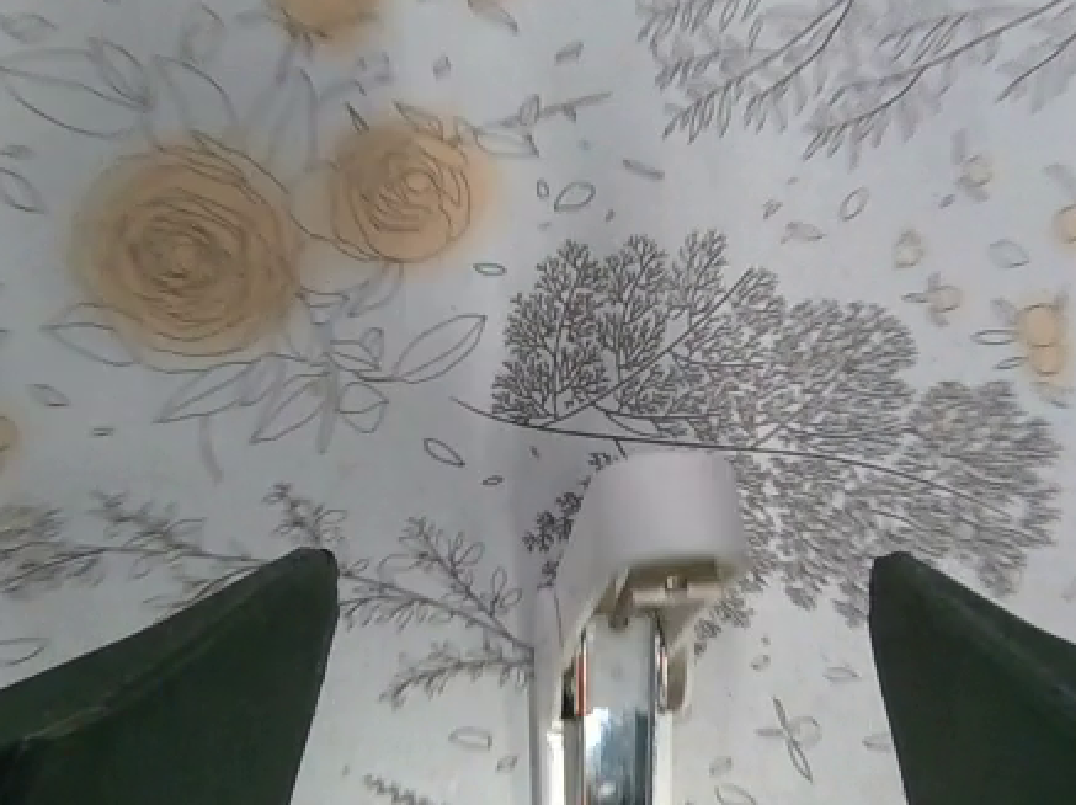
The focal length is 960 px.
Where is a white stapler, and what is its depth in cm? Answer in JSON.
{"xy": [656, 550], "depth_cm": 12.7}
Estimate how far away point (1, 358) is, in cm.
17.2
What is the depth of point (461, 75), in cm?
18.4
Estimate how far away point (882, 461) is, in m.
0.21
